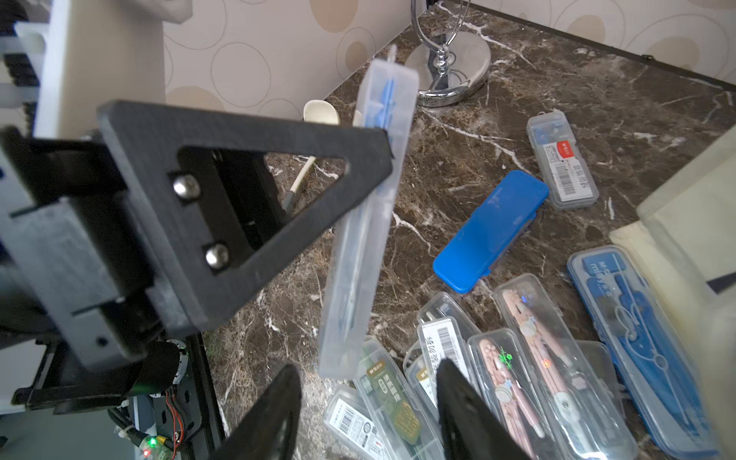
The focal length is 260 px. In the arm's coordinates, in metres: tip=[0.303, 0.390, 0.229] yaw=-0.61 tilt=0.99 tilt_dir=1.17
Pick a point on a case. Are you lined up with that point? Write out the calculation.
Case: pixel (370, 223)
Spot straight below the gripper: (427, 376)
Gap right in the image ~ 0.006 m (as if seen from straight overhead; perspective puts the point's pixel left of the landing spot)
Gap up in the image ~ 0.048 m
Image right, in the arm's axes = (cos(yaw), sin(yaw)) = (cos(-0.61), sin(-0.61)) = (0.820, -0.573)
Image up, in the arm's axes = (-sin(yaw), cos(yaw)) = (0.573, 0.820)
Move = gap right * image right + gap up * image up = 0.006 * (0.820, -0.573) + 0.048 * (0.573, 0.820) = (0.032, 0.036) m
Goal = tip + move = (0.303, 0.390) + (0.032, 0.036) = (0.335, 0.426) m
Length of the move = sqrt(0.032**2 + 0.036**2) = 0.048 m
Lined up (within 0.02 m)? 0.048 >= 0.02, so no
